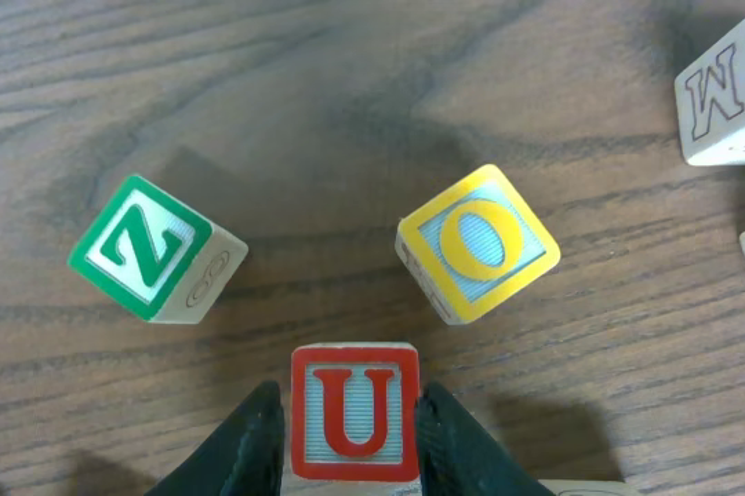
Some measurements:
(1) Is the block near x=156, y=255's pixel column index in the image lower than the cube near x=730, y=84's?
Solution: yes
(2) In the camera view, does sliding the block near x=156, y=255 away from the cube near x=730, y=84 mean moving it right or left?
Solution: left
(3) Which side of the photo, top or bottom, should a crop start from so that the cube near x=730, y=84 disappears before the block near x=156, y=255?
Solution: top
